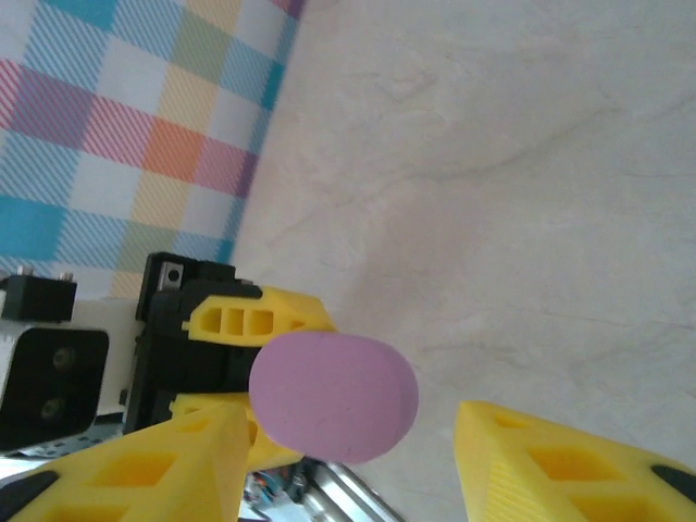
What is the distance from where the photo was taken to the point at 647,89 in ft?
1.123

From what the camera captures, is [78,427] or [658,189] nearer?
[78,427]

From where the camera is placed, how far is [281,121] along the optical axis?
0.713 metres

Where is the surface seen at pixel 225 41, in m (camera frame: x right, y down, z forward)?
(-0.200, -0.377, 0.725)

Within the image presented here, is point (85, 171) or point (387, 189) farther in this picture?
point (85, 171)

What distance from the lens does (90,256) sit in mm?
677

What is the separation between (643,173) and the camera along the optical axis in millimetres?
336

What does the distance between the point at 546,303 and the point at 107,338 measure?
0.340m

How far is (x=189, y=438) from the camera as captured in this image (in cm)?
7.3

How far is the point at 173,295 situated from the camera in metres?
0.189

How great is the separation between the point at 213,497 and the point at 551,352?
35.6 cm

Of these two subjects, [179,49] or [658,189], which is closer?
[658,189]

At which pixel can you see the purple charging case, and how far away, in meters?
(334, 395), 0.137 meters

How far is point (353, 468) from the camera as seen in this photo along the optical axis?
1.626 ft

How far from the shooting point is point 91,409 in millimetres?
162

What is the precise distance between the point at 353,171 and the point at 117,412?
438 millimetres

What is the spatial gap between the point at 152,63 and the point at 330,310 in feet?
1.562

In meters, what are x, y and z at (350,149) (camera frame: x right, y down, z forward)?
(0.011, -0.154, 0.581)
